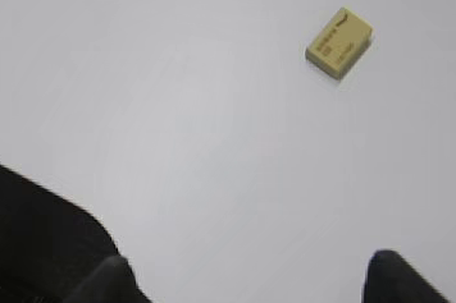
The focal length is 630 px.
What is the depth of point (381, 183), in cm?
32.1
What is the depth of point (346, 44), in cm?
33.0
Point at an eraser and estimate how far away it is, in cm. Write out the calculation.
Position in the image: (343, 40)
Edge pixels: (320, 67), (361, 19)
Size in the image = sqrt((361 - 320)^2 + (67 - 19)^2) = 63 px
Real size: about 3.4 cm
Distance = focal length * real size / size in the image = 630 * 3.4 / 63 = 34.0 cm
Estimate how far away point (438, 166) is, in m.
0.32
